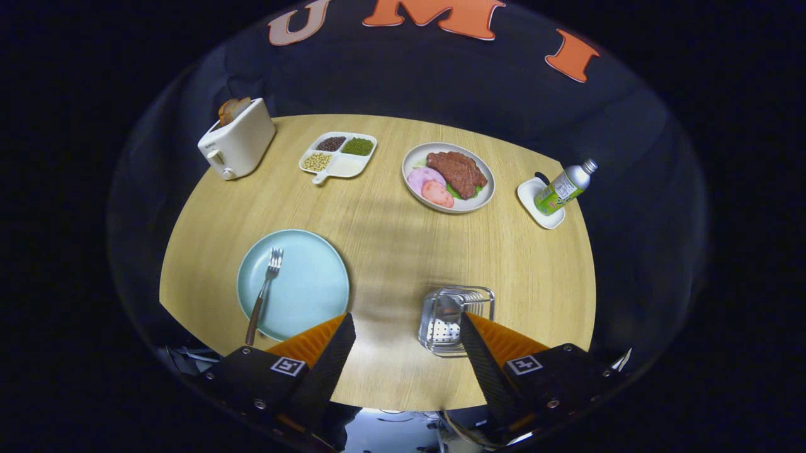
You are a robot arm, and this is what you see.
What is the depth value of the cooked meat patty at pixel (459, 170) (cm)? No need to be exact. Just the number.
39
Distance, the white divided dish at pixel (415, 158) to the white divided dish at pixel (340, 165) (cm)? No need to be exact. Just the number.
16
